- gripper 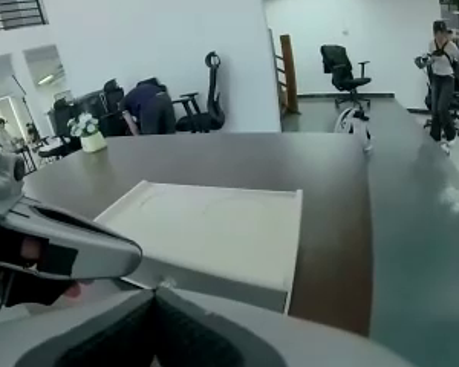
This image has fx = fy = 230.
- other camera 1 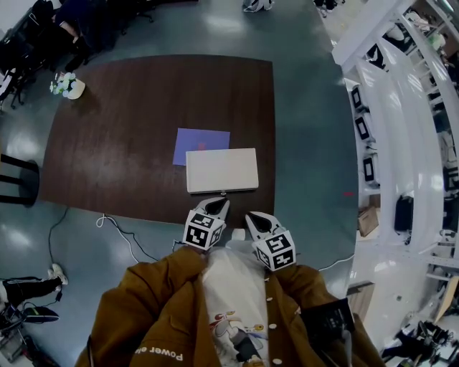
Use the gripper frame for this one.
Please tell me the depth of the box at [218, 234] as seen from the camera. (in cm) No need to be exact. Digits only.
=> 25
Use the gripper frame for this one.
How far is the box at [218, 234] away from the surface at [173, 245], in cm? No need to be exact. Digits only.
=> 5
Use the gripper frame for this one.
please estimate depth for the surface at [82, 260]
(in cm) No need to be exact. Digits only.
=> 13
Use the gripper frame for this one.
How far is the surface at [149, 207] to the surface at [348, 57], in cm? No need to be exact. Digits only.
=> 554
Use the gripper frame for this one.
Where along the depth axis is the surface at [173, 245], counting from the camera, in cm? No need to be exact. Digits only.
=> 24
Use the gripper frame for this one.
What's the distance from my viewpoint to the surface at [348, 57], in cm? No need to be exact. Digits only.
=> 445
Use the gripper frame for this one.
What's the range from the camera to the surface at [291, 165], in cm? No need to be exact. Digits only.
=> 57
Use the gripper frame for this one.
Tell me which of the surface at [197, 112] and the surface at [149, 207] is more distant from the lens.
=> surface at [197, 112]
